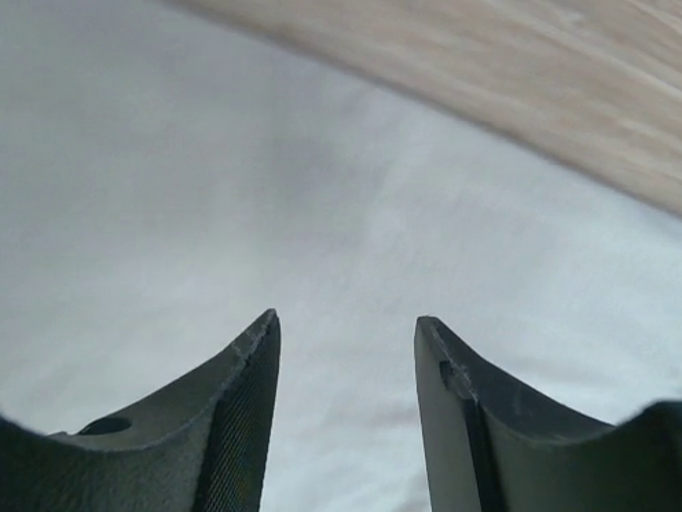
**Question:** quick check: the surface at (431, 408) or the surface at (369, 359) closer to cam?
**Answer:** the surface at (431, 408)

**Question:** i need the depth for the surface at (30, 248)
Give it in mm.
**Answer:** 171 mm

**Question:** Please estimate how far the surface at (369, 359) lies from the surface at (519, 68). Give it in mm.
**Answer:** 127 mm

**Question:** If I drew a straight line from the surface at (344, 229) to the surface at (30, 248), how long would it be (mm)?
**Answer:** 102 mm

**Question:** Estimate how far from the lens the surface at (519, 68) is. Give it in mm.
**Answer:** 193 mm

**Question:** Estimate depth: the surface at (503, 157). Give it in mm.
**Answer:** 205 mm

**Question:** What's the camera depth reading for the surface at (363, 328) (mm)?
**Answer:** 216 mm

